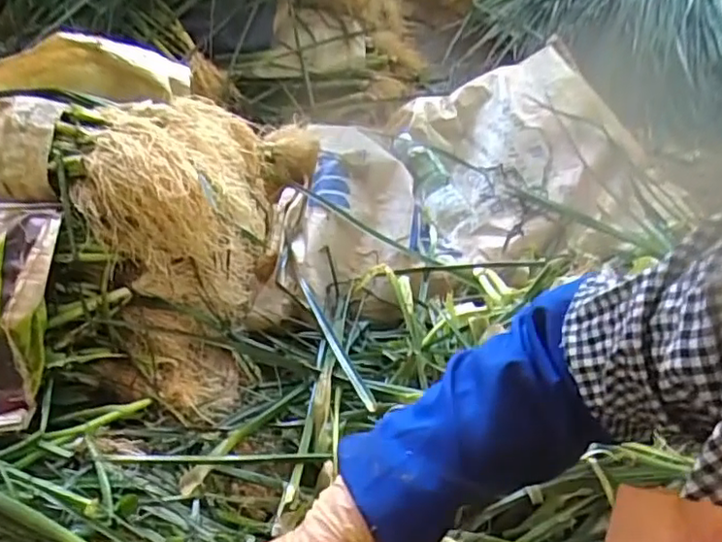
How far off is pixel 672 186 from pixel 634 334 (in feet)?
3.329

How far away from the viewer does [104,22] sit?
128.9cm

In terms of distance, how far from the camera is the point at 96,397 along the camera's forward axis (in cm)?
73.6

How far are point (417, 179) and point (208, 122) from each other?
36.3 cm

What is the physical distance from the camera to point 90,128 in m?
0.756

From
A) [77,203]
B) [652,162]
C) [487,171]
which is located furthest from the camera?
[652,162]

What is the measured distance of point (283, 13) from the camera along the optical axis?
1.294 meters

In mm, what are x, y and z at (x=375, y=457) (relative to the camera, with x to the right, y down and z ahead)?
(9, 127, 413)

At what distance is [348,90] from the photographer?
1.425m

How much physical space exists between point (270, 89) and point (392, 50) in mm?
315

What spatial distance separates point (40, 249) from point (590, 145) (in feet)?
3.036

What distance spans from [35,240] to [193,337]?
0.217 m

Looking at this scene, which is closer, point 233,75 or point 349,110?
point 233,75

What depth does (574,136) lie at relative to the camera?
1.156 metres

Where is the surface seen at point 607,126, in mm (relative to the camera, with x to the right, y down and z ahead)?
(451, -260, 1218)

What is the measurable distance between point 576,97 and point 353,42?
0.478 m

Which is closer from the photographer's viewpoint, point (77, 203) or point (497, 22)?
point (77, 203)

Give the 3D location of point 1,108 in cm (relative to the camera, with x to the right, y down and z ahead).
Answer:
(-46.8, -20.9, 80.3)

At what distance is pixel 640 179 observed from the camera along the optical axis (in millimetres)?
1205

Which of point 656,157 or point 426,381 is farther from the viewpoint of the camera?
point 656,157

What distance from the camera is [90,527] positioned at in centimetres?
55.3

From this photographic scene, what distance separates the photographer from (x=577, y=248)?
104.8 centimetres

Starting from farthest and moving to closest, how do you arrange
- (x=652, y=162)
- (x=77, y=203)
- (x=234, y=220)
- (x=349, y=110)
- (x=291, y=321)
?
(x=349, y=110) > (x=652, y=162) > (x=291, y=321) > (x=234, y=220) > (x=77, y=203)
